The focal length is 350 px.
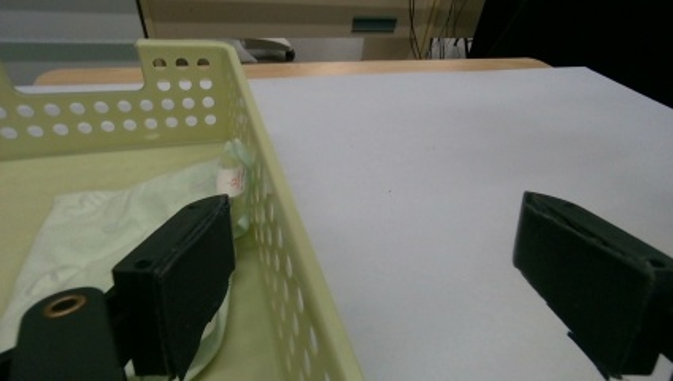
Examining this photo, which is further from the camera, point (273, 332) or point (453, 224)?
point (453, 224)

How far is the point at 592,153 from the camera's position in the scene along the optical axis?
14.39 inches

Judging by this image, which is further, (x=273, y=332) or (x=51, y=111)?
(x=51, y=111)

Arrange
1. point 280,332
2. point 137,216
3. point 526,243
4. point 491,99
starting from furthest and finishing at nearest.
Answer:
point 491,99, point 137,216, point 280,332, point 526,243

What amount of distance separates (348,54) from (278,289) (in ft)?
7.237

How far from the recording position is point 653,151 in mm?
383

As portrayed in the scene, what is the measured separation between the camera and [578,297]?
7.5cm

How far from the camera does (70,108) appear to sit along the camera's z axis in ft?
0.811

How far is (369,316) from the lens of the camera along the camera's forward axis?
19.4 centimetres

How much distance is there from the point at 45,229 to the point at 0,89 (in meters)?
0.115

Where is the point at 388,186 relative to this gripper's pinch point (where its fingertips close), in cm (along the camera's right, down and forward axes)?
(3.2, -1.1, 17.0)

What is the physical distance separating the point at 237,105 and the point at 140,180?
97mm

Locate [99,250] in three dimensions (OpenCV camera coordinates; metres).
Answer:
(-0.126, 0.031, 0.181)

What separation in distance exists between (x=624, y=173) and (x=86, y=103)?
0.481m

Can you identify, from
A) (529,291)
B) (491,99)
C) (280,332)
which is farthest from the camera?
(491,99)

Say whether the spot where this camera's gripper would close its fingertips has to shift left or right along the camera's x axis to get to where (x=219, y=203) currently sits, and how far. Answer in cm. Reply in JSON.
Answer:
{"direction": "left", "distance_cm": 3.9}

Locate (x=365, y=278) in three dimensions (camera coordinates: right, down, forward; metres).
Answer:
(0.018, 0.054, 0.213)

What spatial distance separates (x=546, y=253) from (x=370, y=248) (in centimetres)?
15.3

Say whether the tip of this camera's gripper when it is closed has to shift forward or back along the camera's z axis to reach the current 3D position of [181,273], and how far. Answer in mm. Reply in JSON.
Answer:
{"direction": "back", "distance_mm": 47}

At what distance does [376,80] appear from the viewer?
445 millimetres

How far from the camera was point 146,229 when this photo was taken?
191mm

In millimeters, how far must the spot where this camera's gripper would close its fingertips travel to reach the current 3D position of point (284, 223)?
36

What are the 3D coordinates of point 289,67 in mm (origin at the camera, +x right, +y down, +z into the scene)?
(-68, -177, 496)

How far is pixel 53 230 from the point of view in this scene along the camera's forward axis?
0.610 ft

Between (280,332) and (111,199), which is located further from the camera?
(111,199)

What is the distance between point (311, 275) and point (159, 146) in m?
0.229

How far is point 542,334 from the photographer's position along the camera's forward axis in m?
0.197
